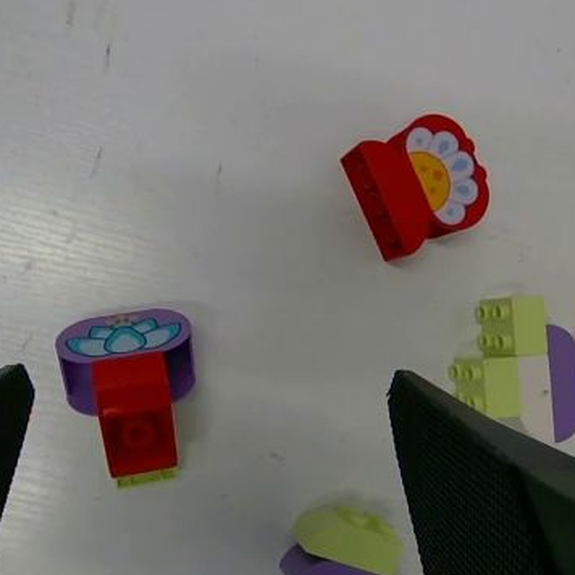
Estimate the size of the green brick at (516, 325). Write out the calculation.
Actual span: about 3.3 cm
Endpoints: (481, 328), (545, 324)
Span in pixels = sqrt((545 - 481)^2 + (328 - 324)^2) = 64 px
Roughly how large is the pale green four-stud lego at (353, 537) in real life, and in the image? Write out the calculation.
Actual span: about 5.5 cm
Endpoints: (295, 520), (401, 551)
Span in pixels = sqrt((401 - 295)^2 + (551 - 520)^2) = 110 px
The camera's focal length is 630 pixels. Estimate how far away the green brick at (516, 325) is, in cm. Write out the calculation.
Distance from the camera = focal length * actual span / span in pixels = 630 * 3.3 / 64 = 32.5 cm
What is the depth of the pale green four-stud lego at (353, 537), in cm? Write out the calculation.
Distance from the camera = focal length * actual span / span in pixels = 630 * 5.5 / 110 = 31.5 cm
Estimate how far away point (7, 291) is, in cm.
32.3
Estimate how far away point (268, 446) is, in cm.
34.1
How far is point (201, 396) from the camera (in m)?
0.336
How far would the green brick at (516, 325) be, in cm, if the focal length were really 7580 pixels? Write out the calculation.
Distance from the camera = focal length * actual span / span in pixels = 7580 * 3.3 / 64 = 390.8 cm
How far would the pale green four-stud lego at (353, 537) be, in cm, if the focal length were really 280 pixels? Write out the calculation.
Distance from the camera = focal length * actual span / span in pixels = 280 * 5.5 / 110 = 14.0 cm
